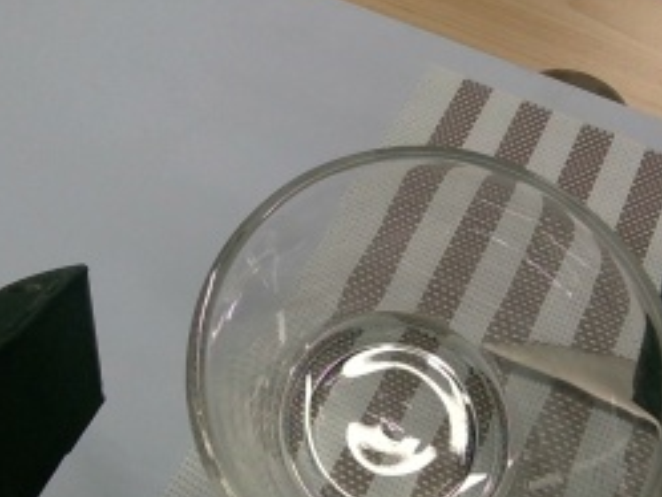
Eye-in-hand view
extra camera distance the surface at (174, 51) compared to the surface at (179, 463):
7 centimeters.
the surface at (123, 195)/the surface at (174, 30) farther from lens:
The surface at (174, 30).
nearer item, the surface at (301, 195) vs the striped placemat at (543, 147):
The surface at (301, 195).
the surface at (9, 341) camera depth:
7 centimeters.
range to the surface at (424, 399):
16 centimeters.
